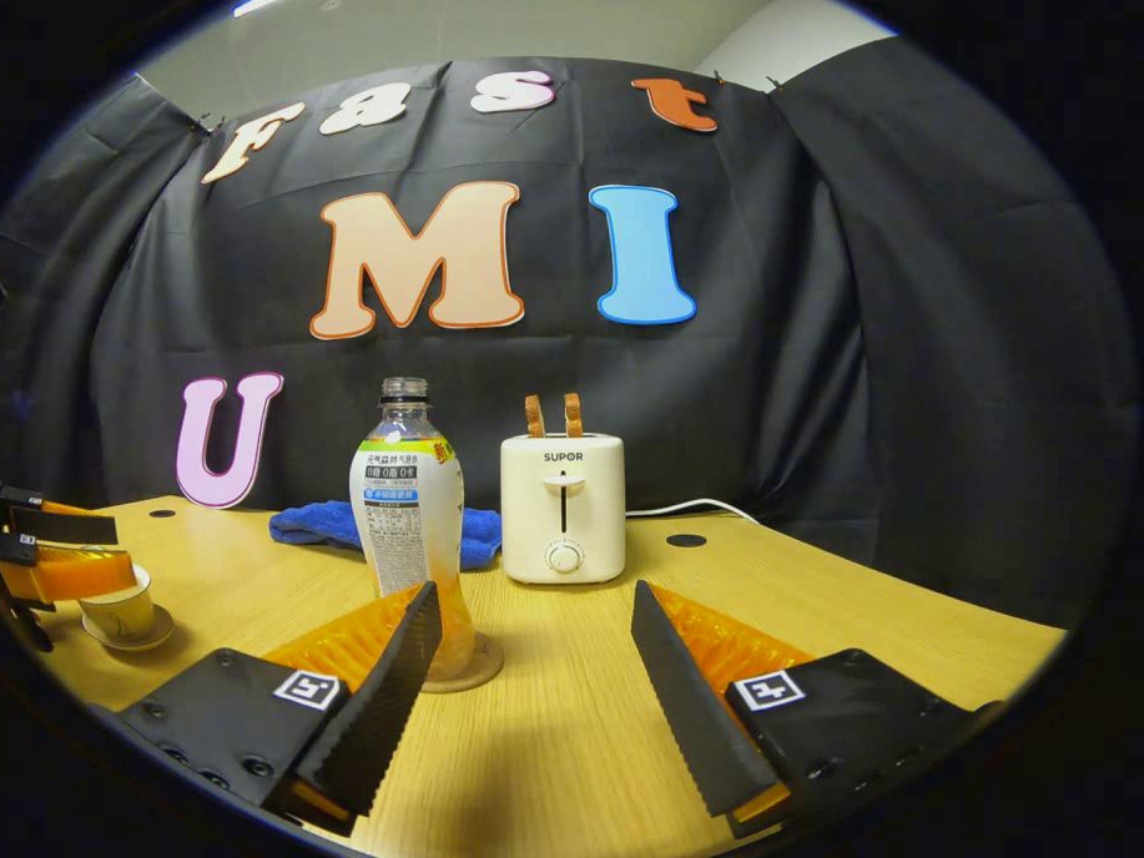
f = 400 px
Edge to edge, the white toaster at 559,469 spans 12.7 centimeters.
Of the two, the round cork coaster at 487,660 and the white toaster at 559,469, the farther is the white toaster.
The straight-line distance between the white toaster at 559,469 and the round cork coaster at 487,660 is 21.5 centimeters.
